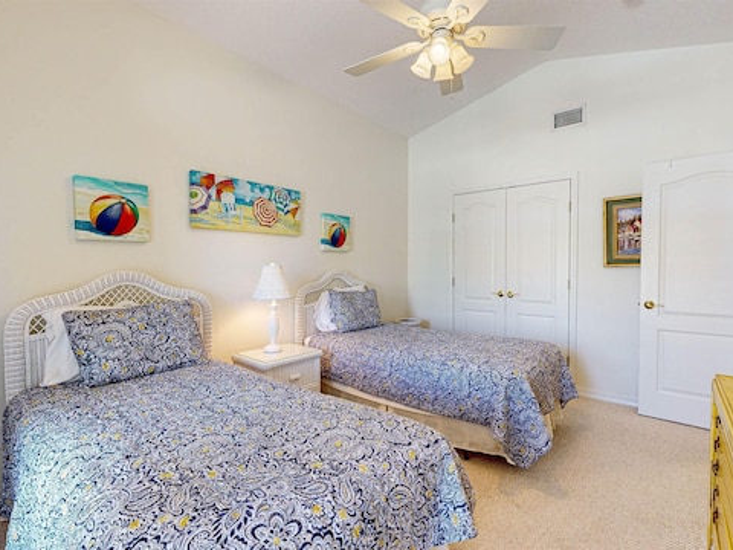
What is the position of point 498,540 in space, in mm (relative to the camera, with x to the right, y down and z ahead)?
(612, 1222, 1802)

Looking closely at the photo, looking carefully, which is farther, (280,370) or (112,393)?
(280,370)

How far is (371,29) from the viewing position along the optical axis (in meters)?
2.81

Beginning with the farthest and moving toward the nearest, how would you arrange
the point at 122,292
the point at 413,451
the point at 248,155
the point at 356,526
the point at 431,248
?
the point at 431,248 > the point at 248,155 > the point at 122,292 > the point at 413,451 > the point at 356,526

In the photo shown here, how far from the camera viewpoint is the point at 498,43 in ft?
6.59

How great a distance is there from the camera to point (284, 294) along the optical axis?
2861mm

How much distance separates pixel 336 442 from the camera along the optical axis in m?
1.35

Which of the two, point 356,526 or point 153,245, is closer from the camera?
point 356,526

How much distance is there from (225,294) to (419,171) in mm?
2750

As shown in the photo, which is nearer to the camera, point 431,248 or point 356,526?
point 356,526

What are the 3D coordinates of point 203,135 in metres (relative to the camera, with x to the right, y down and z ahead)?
(-1.15, -0.99, 2.86)

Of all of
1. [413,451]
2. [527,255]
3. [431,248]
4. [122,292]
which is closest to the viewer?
[413,451]

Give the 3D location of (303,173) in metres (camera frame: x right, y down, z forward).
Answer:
(-0.56, -0.90, 3.55)

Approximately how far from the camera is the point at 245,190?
3089 millimetres

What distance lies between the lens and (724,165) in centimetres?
278

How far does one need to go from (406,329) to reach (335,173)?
1640 mm

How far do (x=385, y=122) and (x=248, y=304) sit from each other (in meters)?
2.48

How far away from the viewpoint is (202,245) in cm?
289

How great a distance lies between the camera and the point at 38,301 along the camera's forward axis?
6.99 ft

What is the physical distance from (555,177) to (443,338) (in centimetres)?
195

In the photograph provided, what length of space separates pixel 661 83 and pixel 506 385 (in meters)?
2.93

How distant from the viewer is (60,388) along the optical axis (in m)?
1.99

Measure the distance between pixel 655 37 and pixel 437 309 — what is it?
10.2 feet
